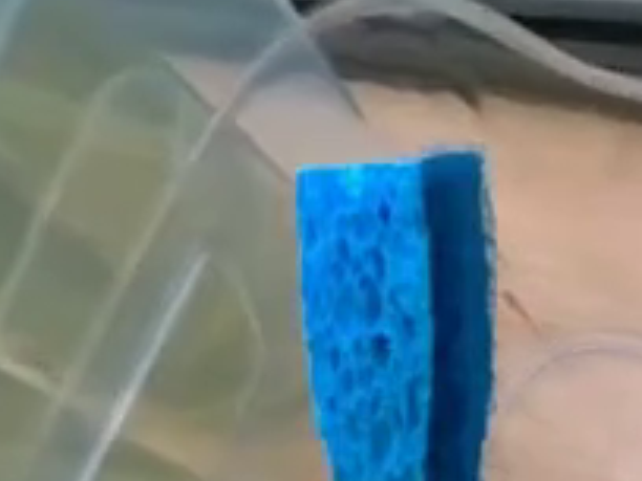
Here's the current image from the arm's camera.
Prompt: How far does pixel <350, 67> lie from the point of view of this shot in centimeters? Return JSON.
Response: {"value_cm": 31.9}

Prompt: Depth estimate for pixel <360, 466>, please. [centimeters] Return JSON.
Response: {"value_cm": 8.7}

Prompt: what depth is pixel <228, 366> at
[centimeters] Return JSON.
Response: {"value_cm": 22.8}

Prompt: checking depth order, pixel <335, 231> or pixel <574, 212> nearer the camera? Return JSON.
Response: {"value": "pixel <335, 231>"}

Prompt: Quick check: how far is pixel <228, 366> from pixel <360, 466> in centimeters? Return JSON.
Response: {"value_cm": 14.3}

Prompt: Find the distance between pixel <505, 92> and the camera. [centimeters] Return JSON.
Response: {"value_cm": 28.7}

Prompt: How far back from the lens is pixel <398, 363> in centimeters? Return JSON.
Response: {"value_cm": 8.3}

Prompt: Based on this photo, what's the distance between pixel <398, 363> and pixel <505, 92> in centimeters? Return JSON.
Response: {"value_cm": 21.5}

